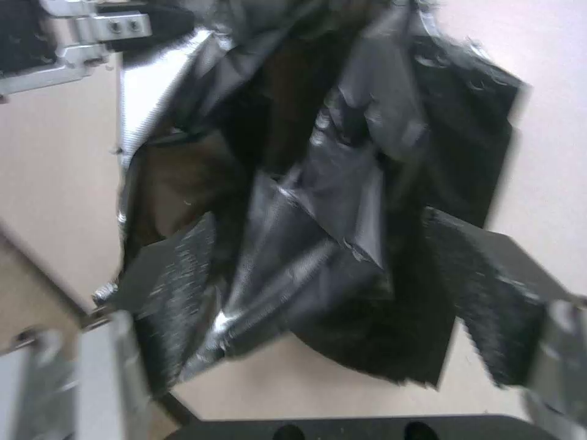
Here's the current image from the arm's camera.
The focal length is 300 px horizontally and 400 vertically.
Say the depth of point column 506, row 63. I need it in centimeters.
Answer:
30.9
